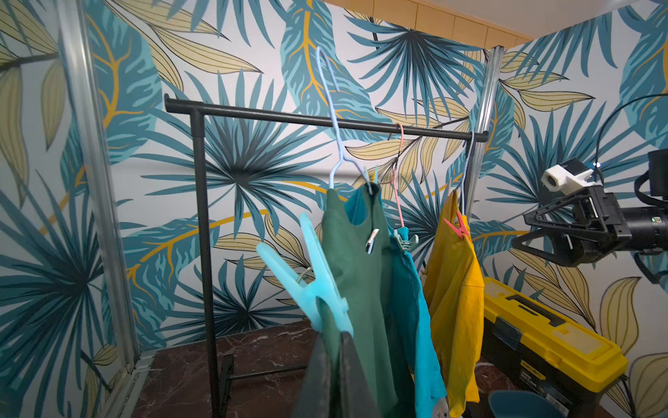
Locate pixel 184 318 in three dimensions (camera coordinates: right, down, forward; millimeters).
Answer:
(-453, 314, 711)

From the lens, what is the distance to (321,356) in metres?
0.078

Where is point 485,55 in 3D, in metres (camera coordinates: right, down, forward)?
(0.576, -0.541, 0.881)

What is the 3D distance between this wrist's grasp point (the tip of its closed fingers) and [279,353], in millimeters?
715

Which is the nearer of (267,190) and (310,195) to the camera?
(267,190)

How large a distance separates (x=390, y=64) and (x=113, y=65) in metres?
0.739

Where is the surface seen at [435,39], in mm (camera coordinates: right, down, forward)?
(350, -543, 804)

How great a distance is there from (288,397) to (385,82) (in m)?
0.901

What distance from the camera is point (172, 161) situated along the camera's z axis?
23.95 inches

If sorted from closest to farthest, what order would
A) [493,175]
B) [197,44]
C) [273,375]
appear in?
[197,44] < [273,375] < [493,175]

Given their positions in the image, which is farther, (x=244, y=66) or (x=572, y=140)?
(x=572, y=140)

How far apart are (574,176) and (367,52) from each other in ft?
2.018

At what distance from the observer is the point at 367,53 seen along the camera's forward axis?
73.5 cm

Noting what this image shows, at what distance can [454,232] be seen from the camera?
14.23 inches

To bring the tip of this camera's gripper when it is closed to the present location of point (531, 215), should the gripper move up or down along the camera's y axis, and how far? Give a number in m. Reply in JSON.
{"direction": "up", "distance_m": 0.041}

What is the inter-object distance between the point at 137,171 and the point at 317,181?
475 mm

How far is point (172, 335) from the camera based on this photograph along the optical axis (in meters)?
0.708

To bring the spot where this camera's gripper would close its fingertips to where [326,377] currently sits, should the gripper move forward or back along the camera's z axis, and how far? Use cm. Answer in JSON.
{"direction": "back", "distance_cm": 2.5}

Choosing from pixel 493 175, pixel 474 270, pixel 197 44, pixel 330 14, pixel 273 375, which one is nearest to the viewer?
pixel 474 270

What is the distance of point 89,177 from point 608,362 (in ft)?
4.053

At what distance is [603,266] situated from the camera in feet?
2.050

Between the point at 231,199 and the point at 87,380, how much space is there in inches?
19.03

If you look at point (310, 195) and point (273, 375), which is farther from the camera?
point (310, 195)

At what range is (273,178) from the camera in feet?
2.347

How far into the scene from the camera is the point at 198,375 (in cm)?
61.3

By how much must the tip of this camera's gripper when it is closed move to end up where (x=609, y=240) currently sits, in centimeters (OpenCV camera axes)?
(36.5, -1.1, 21.3)

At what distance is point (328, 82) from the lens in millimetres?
710
